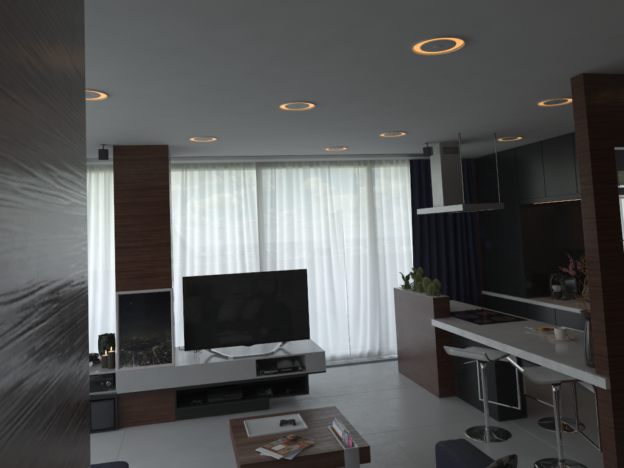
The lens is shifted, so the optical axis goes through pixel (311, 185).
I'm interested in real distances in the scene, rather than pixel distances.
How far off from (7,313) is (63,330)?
0.25 meters

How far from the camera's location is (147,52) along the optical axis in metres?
2.51

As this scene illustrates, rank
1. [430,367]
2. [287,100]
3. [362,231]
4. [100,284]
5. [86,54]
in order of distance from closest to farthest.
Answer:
[86,54] < [287,100] < [430,367] < [100,284] < [362,231]

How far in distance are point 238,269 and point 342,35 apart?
4712 millimetres

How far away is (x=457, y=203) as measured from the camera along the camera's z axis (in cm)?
576

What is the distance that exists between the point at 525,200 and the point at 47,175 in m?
6.28

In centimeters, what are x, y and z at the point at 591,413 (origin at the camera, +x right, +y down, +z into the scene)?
(240, 196, 463)

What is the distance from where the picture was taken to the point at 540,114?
14.7 feet

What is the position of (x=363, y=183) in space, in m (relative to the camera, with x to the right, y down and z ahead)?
(0.68, -0.04, 7.08)

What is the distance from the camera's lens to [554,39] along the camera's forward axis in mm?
2609

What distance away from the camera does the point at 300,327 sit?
540 cm

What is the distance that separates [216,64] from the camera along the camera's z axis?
108 inches

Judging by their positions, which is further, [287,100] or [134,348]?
[134,348]

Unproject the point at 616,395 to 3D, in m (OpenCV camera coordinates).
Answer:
(1.75, 1.21, 3.09)

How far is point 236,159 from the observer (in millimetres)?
6413

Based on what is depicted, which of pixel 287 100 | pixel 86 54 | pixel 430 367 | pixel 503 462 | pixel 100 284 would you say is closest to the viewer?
pixel 503 462

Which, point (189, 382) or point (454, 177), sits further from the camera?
point (454, 177)

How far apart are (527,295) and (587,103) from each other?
145 inches

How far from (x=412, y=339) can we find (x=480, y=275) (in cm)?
199

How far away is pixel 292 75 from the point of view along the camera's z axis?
300 centimetres

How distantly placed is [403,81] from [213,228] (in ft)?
13.1

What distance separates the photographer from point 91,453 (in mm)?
4266

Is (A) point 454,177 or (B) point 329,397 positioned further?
(A) point 454,177
